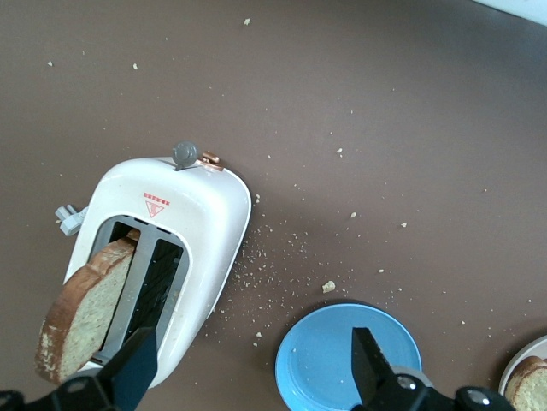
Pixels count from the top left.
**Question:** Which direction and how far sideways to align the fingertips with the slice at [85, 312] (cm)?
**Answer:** 14 centimetres left.

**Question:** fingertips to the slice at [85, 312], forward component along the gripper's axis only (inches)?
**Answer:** Approx. 3 inches.

